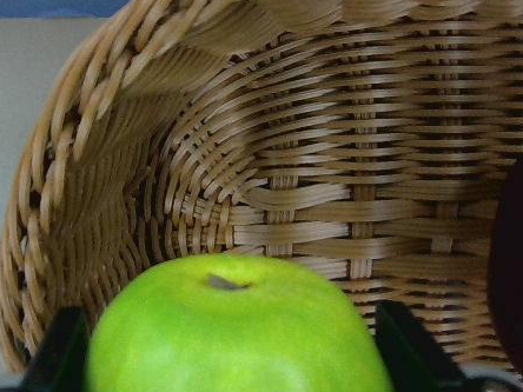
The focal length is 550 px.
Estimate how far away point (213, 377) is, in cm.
12.4
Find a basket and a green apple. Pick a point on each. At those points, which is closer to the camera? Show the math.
Basket: at (319, 97), depth ~ 20.7 cm
Green apple: at (217, 331), depth ~ 13.0 cm
Depths: 13.0 < 20.7
Closer to the camera: green apple
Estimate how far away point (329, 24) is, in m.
0.196
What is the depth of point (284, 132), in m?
0.211
